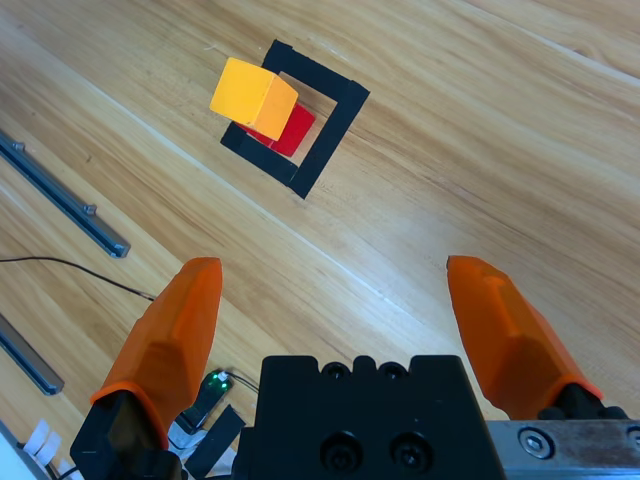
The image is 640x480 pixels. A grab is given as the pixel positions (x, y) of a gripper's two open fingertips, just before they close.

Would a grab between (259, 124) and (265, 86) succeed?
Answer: No

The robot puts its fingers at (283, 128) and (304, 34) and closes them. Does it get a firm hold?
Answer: No

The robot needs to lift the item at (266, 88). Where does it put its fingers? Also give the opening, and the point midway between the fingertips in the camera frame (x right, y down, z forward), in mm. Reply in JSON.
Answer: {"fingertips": [[261, 159], [262, 52]], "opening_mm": 79, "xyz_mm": [-43, -106, 291]}

